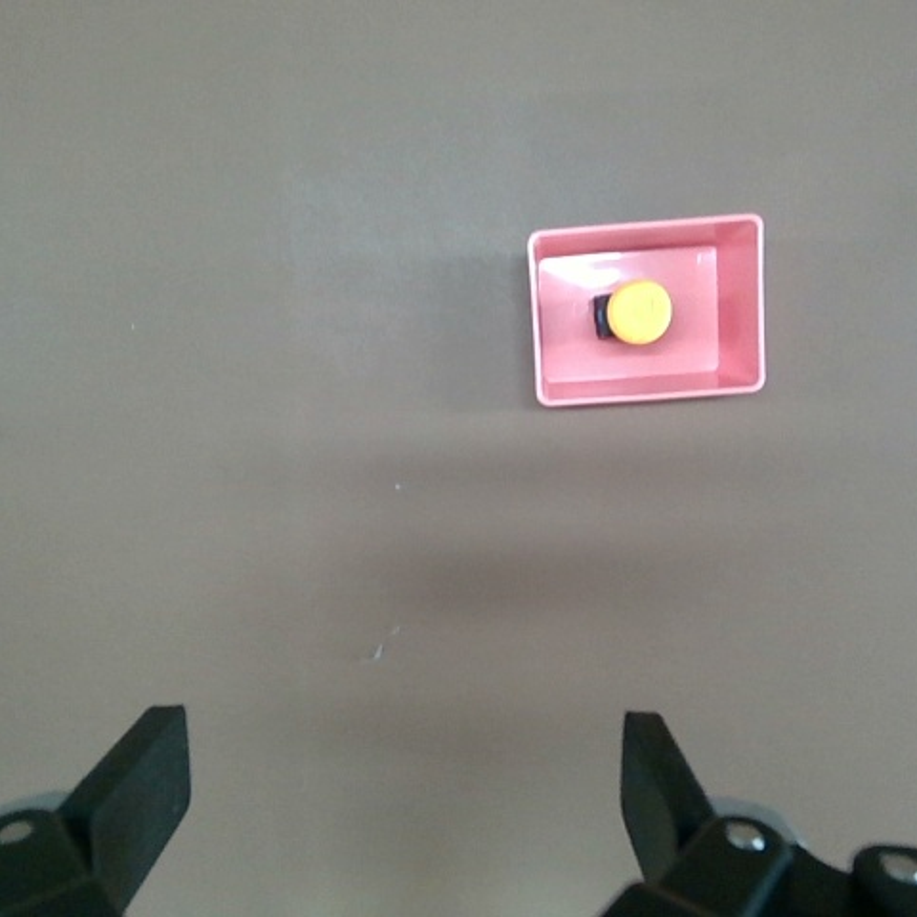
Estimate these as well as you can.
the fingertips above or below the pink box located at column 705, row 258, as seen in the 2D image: below
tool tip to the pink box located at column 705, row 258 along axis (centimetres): 37.3
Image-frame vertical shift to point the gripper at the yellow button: up
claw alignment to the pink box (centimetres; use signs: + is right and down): +18.6, -16.0
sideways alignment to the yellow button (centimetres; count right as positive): +12.3
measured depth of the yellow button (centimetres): 44.8
